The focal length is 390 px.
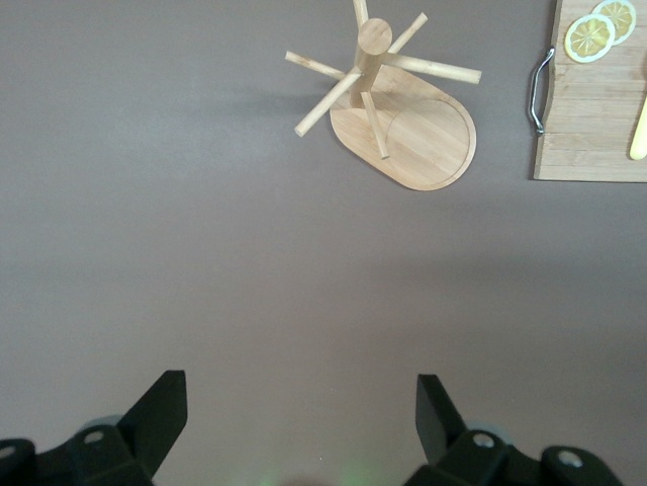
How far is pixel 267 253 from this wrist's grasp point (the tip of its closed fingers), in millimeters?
459

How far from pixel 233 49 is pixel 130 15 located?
150 millimetres

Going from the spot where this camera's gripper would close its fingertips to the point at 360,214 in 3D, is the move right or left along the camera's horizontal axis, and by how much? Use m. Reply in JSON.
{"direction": "right", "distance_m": 0.061}

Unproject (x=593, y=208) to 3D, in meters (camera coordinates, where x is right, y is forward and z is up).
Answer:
(0.399, 0.580, 0.059)

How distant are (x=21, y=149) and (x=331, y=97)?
535mm

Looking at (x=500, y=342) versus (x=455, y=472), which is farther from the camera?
(x=500, y=342)

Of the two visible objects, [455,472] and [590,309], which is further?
[590,309]

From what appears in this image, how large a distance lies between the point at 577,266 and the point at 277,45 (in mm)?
556

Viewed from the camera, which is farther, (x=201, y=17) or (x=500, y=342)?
(x=500, y=342)

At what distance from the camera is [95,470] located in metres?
0.087

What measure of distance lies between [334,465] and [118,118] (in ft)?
2.195

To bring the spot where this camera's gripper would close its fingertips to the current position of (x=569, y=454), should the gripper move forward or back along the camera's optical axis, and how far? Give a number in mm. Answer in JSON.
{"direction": "back", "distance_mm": 67}

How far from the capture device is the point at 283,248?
61.0 centimetres

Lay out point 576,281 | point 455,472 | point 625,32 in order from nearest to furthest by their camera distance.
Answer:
point 455,472 → point 625,32 → point 576,281

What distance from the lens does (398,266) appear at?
61.0 cm

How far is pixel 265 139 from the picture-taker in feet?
1.890

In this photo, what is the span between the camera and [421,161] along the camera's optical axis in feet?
1.861

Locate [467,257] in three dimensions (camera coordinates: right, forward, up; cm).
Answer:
(21.7, 60.3, -1.6)

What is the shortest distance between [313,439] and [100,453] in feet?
2.132

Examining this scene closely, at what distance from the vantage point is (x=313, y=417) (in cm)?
67.2

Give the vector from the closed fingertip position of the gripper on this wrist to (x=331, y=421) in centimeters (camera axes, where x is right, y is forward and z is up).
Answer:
(1.8, 50.8, -23.7)

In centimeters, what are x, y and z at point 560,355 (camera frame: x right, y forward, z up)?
(38.0, 63.2, -17.6)

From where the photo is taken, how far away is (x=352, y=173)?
0.582 m

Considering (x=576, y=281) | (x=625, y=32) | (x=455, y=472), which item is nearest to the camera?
(x=455, y=472)

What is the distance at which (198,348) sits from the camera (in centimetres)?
65.1

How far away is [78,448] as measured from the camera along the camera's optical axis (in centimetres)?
10.0

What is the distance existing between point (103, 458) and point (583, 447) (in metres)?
0.810
